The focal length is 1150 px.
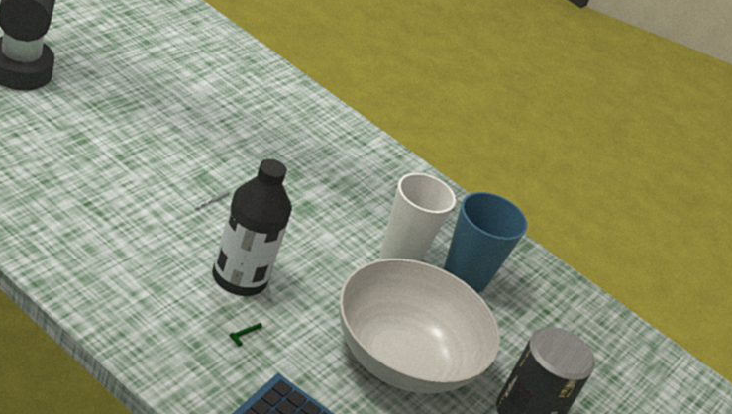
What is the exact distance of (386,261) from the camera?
132.8cm

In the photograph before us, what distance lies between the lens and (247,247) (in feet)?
4.14

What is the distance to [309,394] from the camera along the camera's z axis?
4.020ft

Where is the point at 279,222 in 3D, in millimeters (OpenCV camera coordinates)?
(-93, 17, 1248)

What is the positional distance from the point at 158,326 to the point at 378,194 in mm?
403

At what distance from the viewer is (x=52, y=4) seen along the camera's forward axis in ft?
4.72

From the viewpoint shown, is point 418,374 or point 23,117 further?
point 23,117

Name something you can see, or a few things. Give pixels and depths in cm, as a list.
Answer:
- can [545, 382]: 121.3 cm
- cup [478, 247]: 137.0 cm
- bottle [254, 232]: 124.7 cm

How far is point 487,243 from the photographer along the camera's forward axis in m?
1.36

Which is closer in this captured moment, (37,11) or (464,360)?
(464,360)

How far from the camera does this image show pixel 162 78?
1584 millimetres

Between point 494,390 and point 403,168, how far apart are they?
1.285ft

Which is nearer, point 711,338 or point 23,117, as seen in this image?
point 23,117

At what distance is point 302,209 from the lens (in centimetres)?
145.7

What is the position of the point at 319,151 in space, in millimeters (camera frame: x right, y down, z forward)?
(-63, -76, 1562)

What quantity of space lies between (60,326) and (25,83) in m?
0.41

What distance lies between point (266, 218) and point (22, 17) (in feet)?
1.43

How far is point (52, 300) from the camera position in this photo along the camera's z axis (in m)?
1.22
